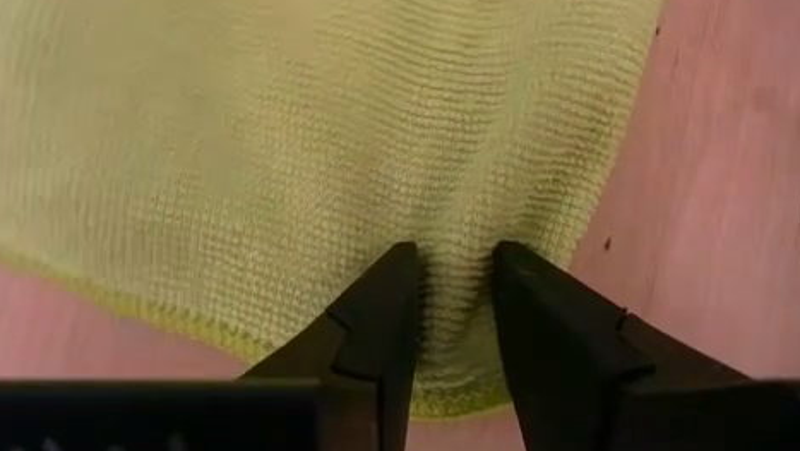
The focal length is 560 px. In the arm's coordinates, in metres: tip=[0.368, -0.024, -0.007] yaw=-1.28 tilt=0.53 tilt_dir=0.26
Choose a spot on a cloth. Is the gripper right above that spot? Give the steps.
Cloth: at (261, 71)
Going straight down, the gripper lands at: (451, 278)
Offset right in the image ≈ -0.040 m
Offset up in the image ≈ 0.042 m
Image right, in the arm's axes = (cos(yaw), sin(yaw)) = (cos(-1.28), sin(-1.28)) = (0.287, -0.958)
Image up, in the arm's axes = (-sin(yaw), cos(yaw)) = (0.958, 0.287)
Move = offset right × image right + offset up × image up = -0.040 × (0.287, -0.958) + 0.042 × (0.958, 0.287) = (0.029, 0.050) m
Target = tip + move = (0.368, -0.024) + (0.029, 0.050) = (0.397, 0.026) m
Length of the move = √(0.029² + 0.050²) = 0.058 m
Lined up (within 0.02 m)? 0.058 ≥ 0.02, so no
